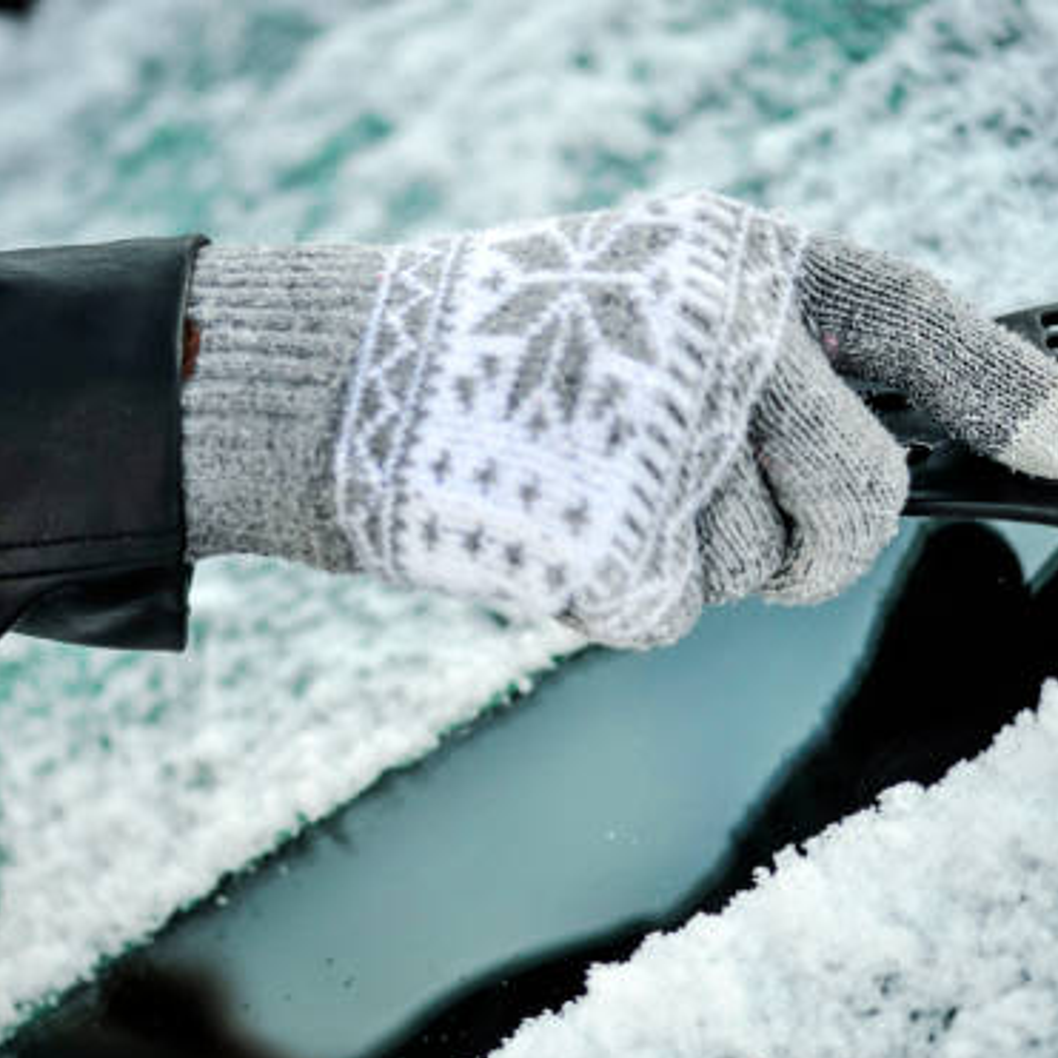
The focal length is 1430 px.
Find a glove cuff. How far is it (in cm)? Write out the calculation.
Location: (272, 397)
Opposite edges: (255, 551), (289, 246)
Apparent size = sqrt((289 - 255)**2 + (551 - 246)**2) = 307 px
Real size ~ 6.9 cm
Depth = focal length * real size / apparent size = 1430 * 6.9 / 307 = 32.1 cm
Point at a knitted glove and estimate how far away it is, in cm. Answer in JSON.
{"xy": [597, 409], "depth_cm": 30.4}
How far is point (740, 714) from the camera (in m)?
0.42
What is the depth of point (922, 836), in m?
0.38
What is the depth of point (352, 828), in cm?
43.7
